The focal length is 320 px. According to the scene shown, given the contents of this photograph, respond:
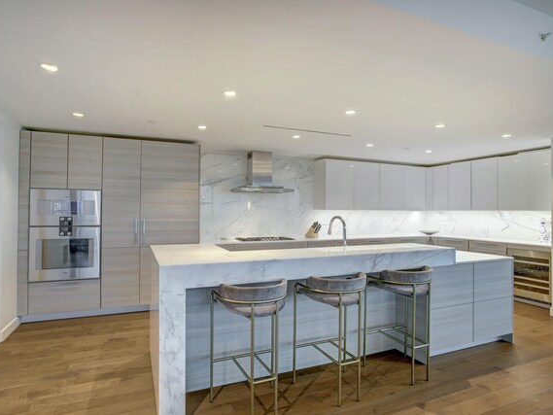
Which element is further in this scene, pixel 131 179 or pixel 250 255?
pixel 131 179

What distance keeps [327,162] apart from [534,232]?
139 inches

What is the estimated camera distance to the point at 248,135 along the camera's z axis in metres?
4.11

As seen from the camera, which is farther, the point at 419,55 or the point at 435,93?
the point at 435,93

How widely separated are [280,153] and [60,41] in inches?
149

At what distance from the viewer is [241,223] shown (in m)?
5.45

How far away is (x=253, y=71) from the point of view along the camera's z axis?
2213mm

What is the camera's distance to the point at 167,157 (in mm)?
4321

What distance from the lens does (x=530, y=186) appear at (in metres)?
4.86

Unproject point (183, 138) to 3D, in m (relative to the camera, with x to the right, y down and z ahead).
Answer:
(-1.26, -0.93, 4.31)

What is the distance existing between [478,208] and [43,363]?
20.9 ft

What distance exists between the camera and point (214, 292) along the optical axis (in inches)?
88.6

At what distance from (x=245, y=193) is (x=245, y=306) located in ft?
11.4

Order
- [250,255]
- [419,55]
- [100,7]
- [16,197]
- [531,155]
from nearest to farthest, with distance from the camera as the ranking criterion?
1. [100,7]
2. [419,55]
3. [250,255]
4. [16,197]
5. [531,155]

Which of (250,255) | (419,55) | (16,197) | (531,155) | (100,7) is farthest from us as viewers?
(531,155)

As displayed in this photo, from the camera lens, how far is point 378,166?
20.1 feet

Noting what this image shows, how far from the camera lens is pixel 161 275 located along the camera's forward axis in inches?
78.9

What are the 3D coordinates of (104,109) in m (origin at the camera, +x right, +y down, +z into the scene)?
(-1.66, -0.95, 3.06)

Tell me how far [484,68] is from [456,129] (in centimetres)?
180

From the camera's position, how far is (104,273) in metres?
4.03

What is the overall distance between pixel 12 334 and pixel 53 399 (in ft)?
5.62

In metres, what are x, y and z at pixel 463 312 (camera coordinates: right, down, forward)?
(1.80, 1.01, 3.16)

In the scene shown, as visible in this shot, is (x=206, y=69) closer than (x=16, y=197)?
Yes
